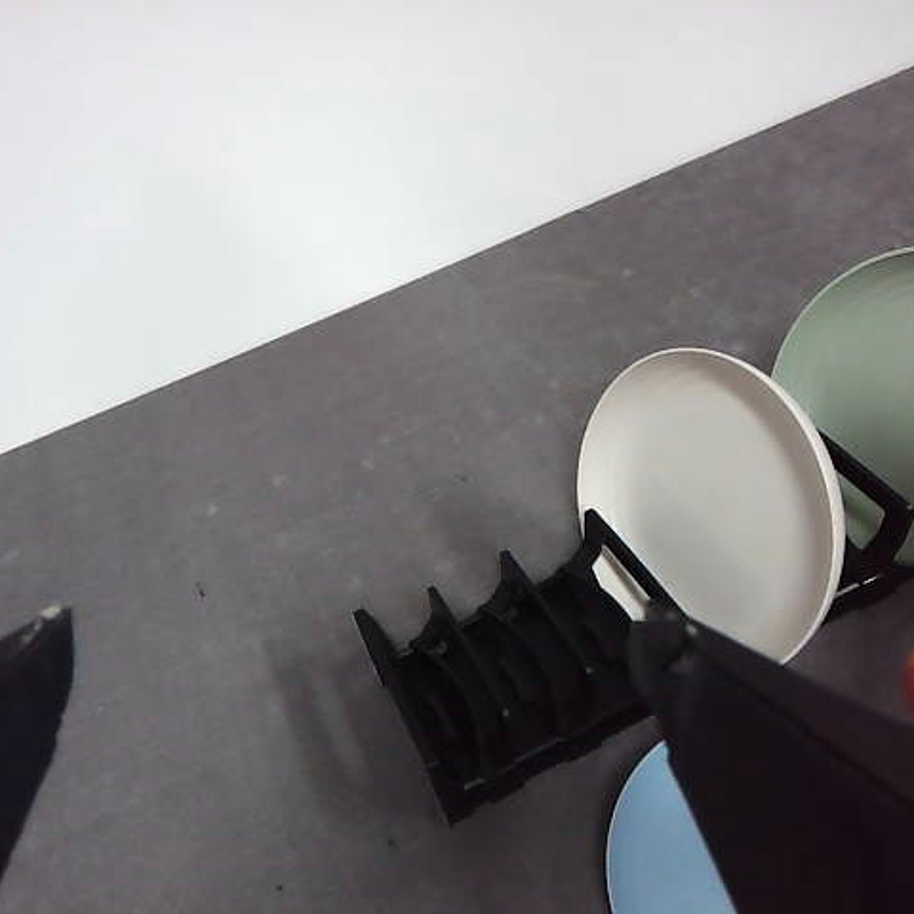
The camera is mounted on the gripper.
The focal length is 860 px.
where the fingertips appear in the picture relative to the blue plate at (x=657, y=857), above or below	above
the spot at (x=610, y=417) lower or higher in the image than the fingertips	higher
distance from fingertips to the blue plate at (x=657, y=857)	0.444 metres
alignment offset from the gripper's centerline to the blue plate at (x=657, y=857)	0.170 metres to the right, 0.312 metres down
